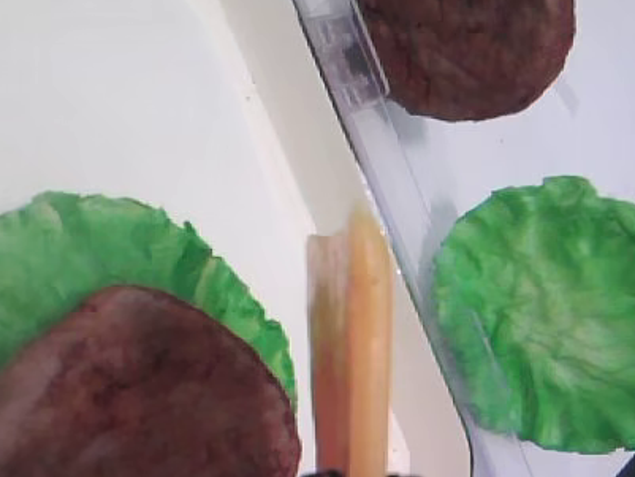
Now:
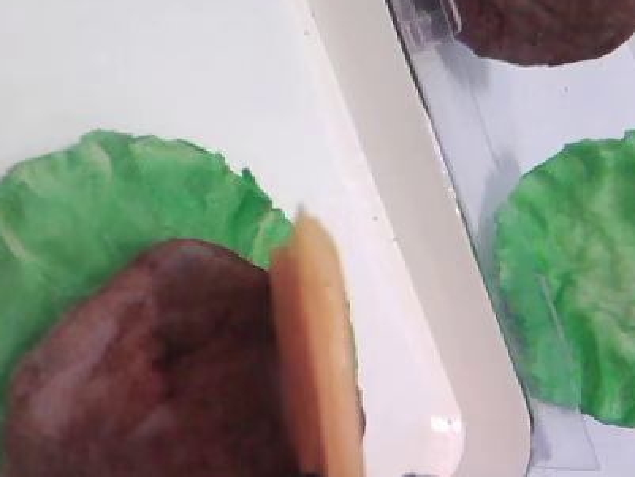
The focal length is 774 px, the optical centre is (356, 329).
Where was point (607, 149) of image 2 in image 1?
[528, 195]
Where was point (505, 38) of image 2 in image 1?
[432, 98]
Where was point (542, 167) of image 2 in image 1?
[473, 212]
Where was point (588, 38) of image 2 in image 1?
[503, 97]
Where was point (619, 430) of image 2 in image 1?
[560, 455]
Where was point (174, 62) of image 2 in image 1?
[123, 127]
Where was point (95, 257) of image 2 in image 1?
[45, 304]
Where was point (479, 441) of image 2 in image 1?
[422, 468]
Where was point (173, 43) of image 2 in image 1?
[122, 111]
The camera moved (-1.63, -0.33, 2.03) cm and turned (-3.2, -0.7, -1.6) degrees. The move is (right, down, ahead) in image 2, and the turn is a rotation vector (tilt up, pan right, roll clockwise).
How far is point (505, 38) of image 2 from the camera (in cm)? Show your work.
In image 1: (432, 98)
Lens distortion: small
With the camera's turn undone = (432, 98) rotated by (3.2, 0.7, 1.6) degrees = (450, 52)
Shift in x = 450 - 505 = -55 px
Pixels from centre = 450 - 356 = 94 px
Depth = (focal length * move right - pixels from centre * move ahead) / shift = (774 * (-1.63) - 94 * 2.03) / (-55) = (-1261.62 - 190.82) / (-55) = -1452.44 / (-55) = 26.4 cm
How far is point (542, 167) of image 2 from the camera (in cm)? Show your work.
In image 1: (473, 212)
Lens distortion: small
With the camera's turn undone = (473, 212) rotated by (3.2, 0.7, 1.6) degrees = (488, 171)
Shift in x = 488 - 542 = -54 px
Pixels from centre = 488 - 356 = 132 px
Depth = (focal length * move right - pixels from centre * move ahead) / shift = (774 * (-1.63) - 132 * 2.03) / (-54) = (-1261.62 - 267.96) / (-54) = -1529.58 / (-54) = 28.3 cm
